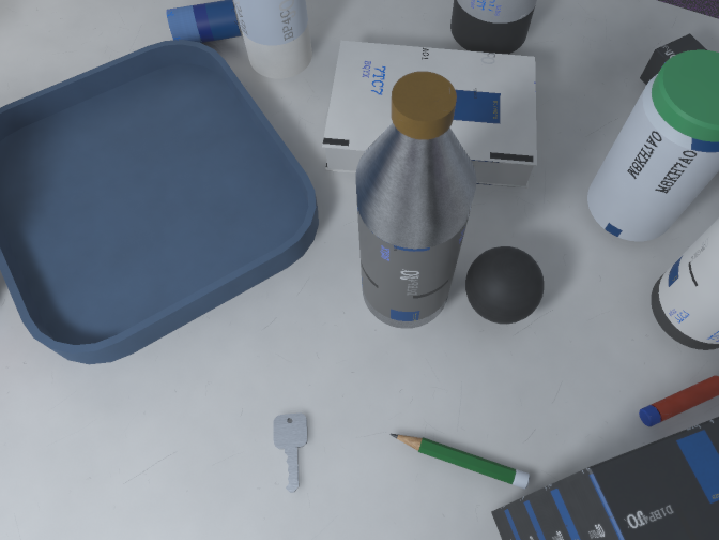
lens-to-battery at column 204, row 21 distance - 55.8 cm.
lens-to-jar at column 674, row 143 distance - 37.0 cm.
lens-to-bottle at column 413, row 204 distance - 30.7 cm.
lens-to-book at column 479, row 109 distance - 49.9 cm.
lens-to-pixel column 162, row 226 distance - 49.2 cm.
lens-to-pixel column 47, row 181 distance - 51.5 cm.
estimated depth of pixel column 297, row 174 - 48.5 cm.
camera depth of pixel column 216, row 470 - 41.1 cm.
